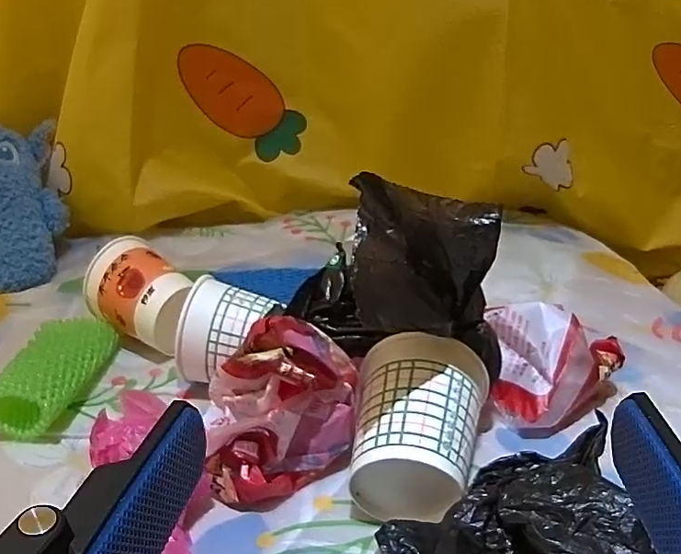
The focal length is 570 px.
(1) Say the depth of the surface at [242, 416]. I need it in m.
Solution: 0.261 m
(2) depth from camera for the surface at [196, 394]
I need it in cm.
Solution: 34.4 cm
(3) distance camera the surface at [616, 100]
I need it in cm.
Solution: 57.7 cm
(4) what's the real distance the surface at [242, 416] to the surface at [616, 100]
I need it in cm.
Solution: 55.7 cm
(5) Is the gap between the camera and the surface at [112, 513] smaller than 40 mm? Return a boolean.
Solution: false
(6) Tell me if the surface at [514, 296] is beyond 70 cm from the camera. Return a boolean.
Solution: false
